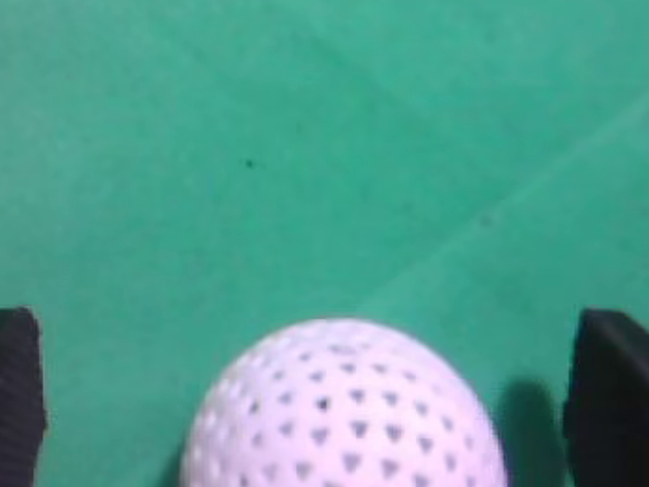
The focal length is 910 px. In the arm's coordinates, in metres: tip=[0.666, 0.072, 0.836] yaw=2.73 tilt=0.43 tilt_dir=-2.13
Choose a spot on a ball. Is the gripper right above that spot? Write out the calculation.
Ball: pixel (344, 482)
Spot straight below the gripper: (313, 379)
Offset right in the picture ≈ 0.001 m
Offset up in the picture ≈ -0.006 m
Picture right, in the arm's axes = (cos(yaw), sin(yaw)) = (cos(2.73), sin(2.73)) = (-0.916, 0.400)
Picture up, in the arm's axes = (-sin(yaw), cos(yaw)) = (-0.400, -0.916)
Move = offset right * picture right + offset up * picture up = 0.001 * (-0.916, 0.400) + (-0.006) * (-0.400, -0.916) = (0.001, 0.006) m
Target = tip + move = (0.666, 0.072) + (0.001, 0.006) = (0.667, 0.078) m
Distance to move = sqrt(0.001^2 + 0.006^2) = 0.006 m
Lined up (within 0.02 m)? 0.006 < 0.02, so yes
